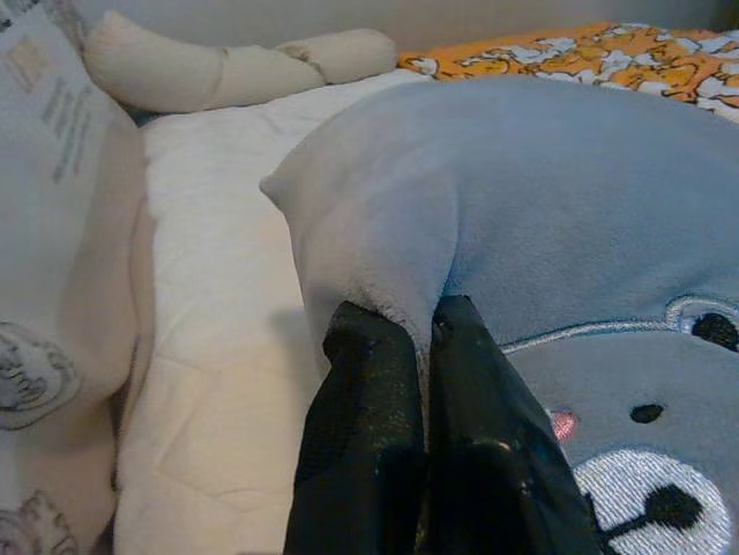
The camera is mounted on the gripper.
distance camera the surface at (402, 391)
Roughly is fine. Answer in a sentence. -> Measured from the camera, the surface at (402, 391) is 0.07 m away.
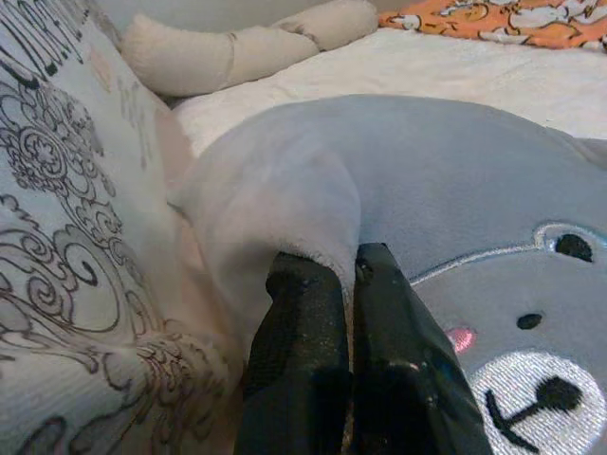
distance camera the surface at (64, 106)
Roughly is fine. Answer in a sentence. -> Measured from the camera, the surface at (64, 106) is 0.27 m away.
